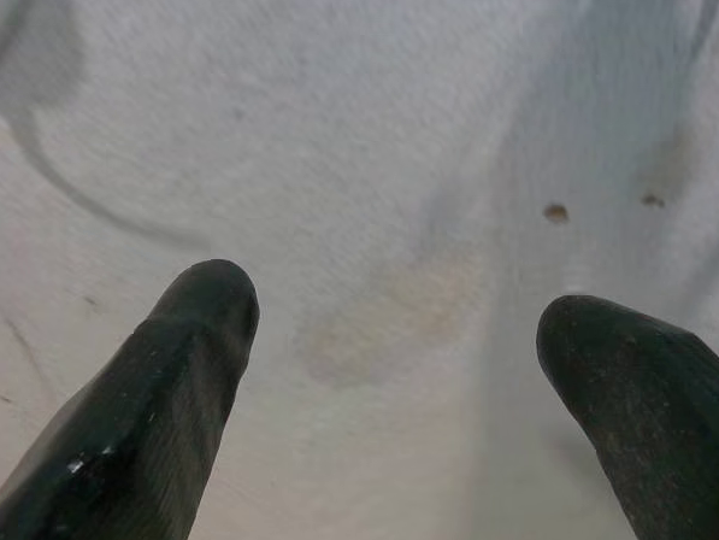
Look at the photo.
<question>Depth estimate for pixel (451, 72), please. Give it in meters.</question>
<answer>Around 0.144 meters.</answer>
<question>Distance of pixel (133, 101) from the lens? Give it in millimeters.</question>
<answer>Around 139 millimeters.</answer>
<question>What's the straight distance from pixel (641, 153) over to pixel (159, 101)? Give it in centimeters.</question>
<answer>Around 15.0 centimeters.</answer>
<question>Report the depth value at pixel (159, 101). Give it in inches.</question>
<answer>Around 5.5 inches.</answer>
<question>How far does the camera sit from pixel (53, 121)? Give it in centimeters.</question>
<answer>Around 13.9 centimeters.</answer>
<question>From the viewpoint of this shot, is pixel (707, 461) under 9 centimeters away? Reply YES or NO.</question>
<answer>YES.</answer>
